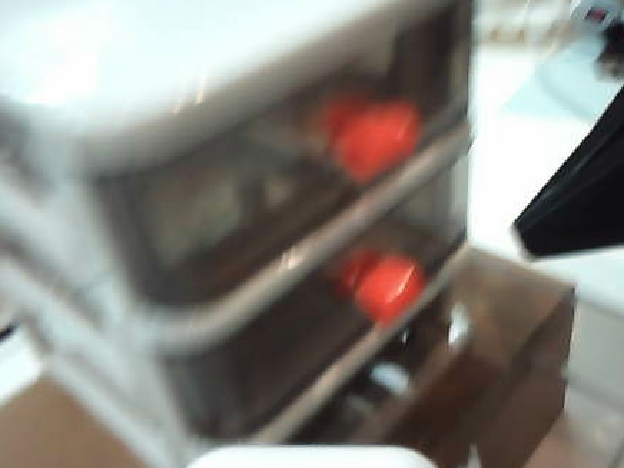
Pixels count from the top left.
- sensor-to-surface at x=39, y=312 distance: 26 cm.
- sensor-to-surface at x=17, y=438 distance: 28 cm.
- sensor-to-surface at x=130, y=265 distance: 15 cm.
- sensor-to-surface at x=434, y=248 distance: 25 cm.
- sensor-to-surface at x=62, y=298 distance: 23 cm.
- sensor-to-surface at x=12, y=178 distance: 20 cm.
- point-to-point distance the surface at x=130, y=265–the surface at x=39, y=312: 12 cm.
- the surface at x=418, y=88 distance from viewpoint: 20 cm.
